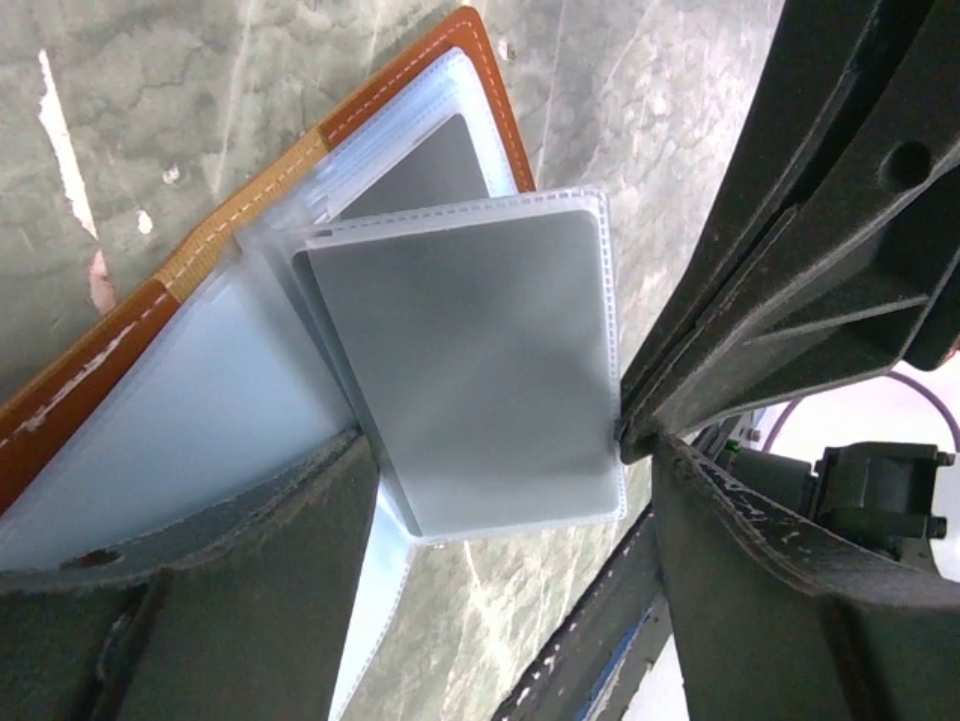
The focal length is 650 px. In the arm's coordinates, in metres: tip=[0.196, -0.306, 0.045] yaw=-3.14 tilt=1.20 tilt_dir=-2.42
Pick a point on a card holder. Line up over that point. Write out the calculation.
Card holder: at (88, 362)
Where the gripper would land: (514, 441)
Gap right in the picture ~ -0.071 m
Gap up in the picture ~ 0.028 m
Picture right, in the arm's axes = (cos(yaw), sin(yaw)) = (cos(-3.14), sin(-3.14)) = (-1.000, -0.002)
Picture up, in the arm's axes = (-sin(yaw), cos(yaw)) = (0.002, -1.000)
Move = gap right * picture right + gap up * picture up = -0.071 * (-1.000, -0.002) + 0.028 * (0.002, -1.000) = (0.071, -0.028) m
Target = tip + move = (0.196, -0.306) + (0.071, -0.028) = (0.267, -0.334) m
Distance to move = sqrt(0.071**2 + (-0.028)**2) = 0.076 m
Lined up before moving (within 0.02 m)? 0.076 >= 0.02, so no
